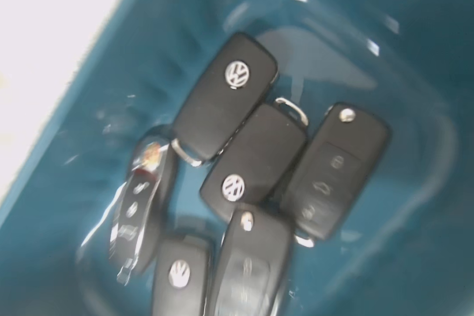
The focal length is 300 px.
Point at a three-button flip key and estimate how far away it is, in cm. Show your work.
Position in the image: (233, 85)
Edge pixels: (181, 156), (261, 46)
Apparent span = √((261 - 181)² + (156 - 46)²) = 136 px
Real span ≈ 7.2 cm
Distance from the camera = focal length × real span / apparent span = 300 × 7.2 / 136 = 15.9 cm
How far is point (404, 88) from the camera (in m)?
0.16
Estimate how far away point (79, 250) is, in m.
0.20
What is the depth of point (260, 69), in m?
0.16
